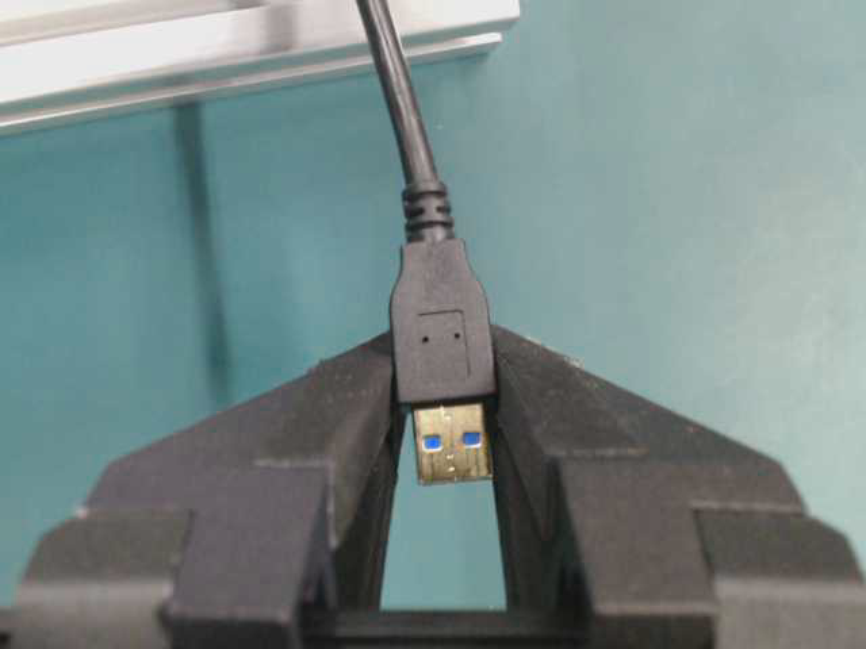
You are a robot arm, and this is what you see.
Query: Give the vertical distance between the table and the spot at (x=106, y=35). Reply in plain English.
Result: Measured up from the table, the spot at (x=106, y=35) is at 0.029 meters.
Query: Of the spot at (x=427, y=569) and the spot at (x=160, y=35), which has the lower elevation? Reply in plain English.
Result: The one that's lower is the spot at (x=427, y=569).
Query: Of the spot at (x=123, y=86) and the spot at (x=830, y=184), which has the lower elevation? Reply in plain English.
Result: Of the spot at (x=123, y=86) and the spot at (x=830, y=184), the spot at (x=830, y=184) is lower.
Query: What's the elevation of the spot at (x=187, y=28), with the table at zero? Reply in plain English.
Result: Relative to the table, the height of the spot at (x=187, y=28) is 0.029 meters.
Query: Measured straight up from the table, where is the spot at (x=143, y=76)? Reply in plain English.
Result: The spot at (x=143, y=76) is 0.029 meters above the table.
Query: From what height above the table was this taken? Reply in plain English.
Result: The lens's height over the table is 0.213 meters.
